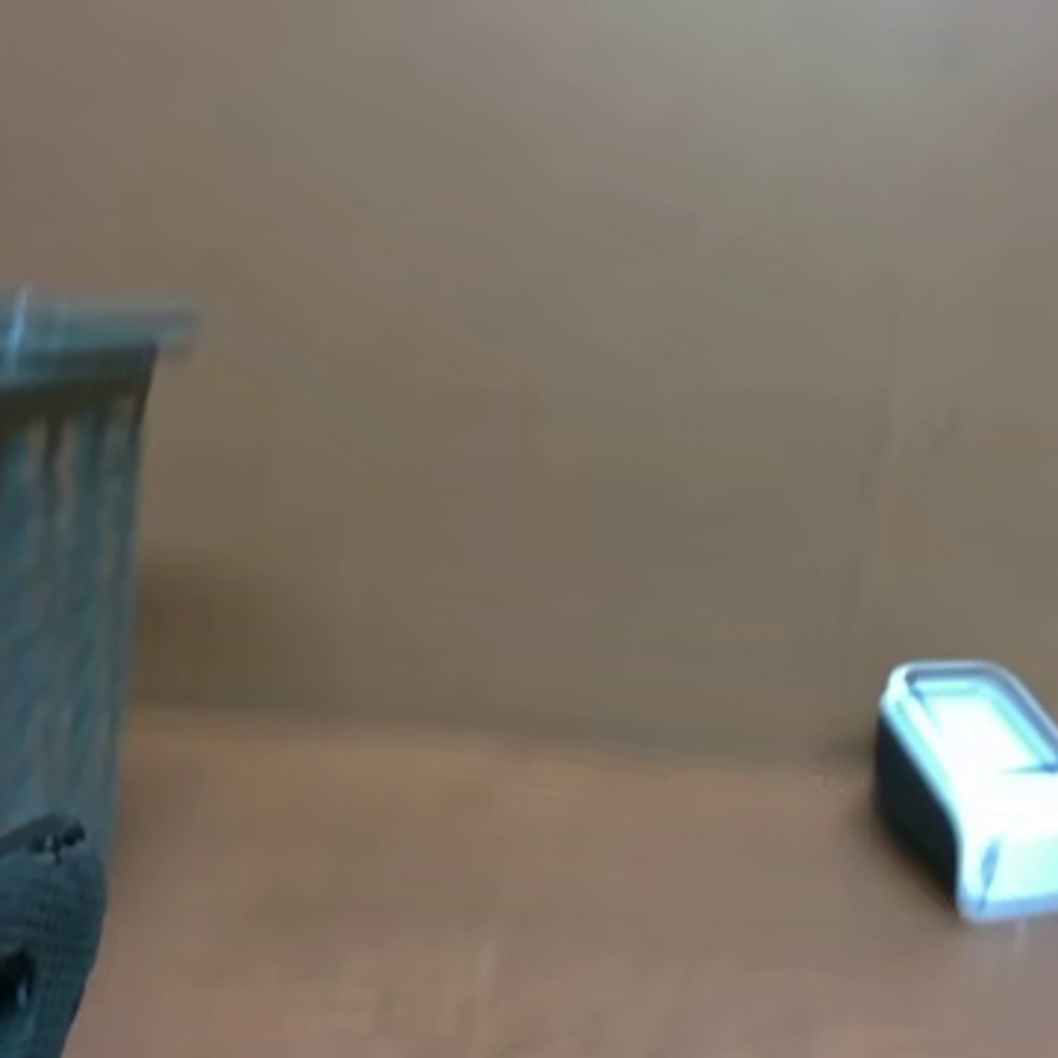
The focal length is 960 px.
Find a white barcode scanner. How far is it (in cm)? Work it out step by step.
Pixel: (985, 789)
Endpoints: (909, 850), (1056, 733)
Span in the image = √((1056 - 909)² + (850 - 733)²) = 188 px
True span ≈ 10.6 cm
Depth = focal length × true span / span in the image = 960 × 10.6 / 188 = 54.1 cm
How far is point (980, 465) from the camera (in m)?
0.61
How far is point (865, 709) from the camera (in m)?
0.66
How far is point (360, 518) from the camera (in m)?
0.64
